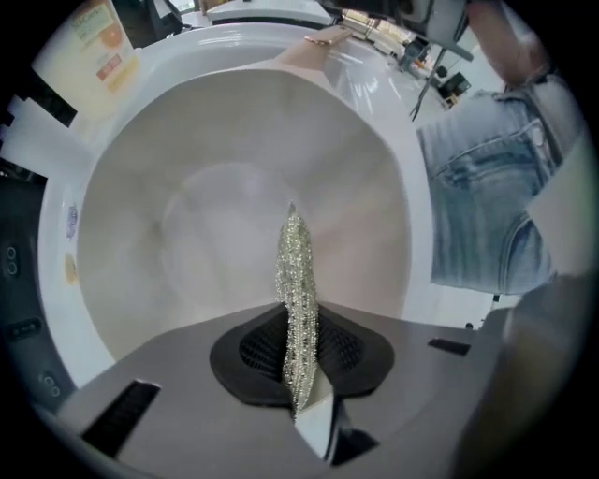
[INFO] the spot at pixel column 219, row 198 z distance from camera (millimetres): 160
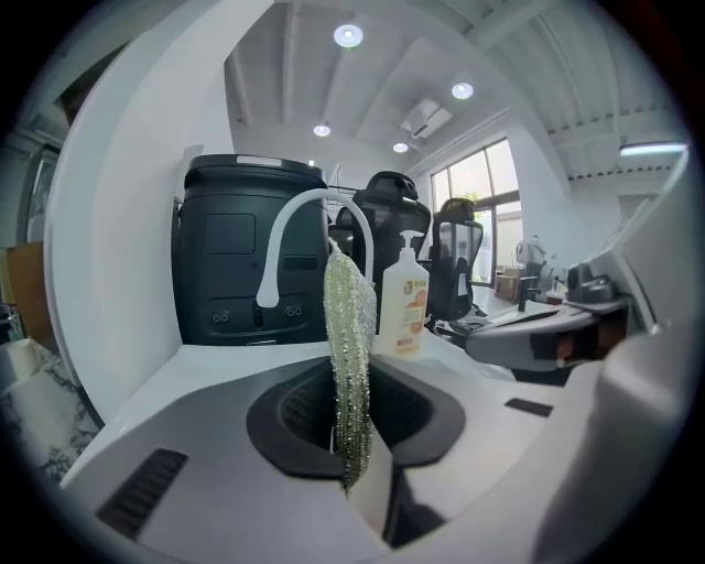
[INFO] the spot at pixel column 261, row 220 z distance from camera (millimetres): 455
